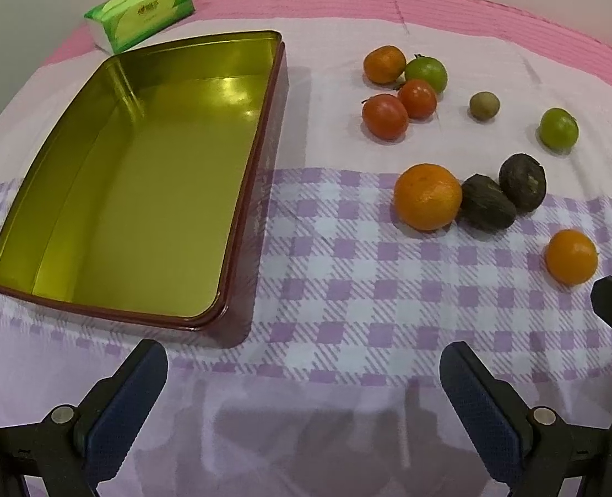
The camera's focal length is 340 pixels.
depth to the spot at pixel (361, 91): 0.26 meters
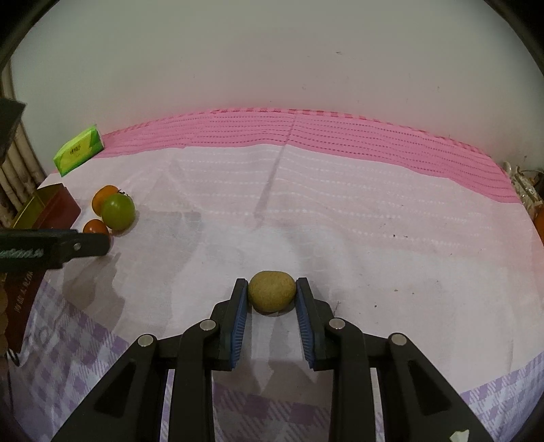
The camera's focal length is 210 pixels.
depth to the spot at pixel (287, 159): 0.22 meters
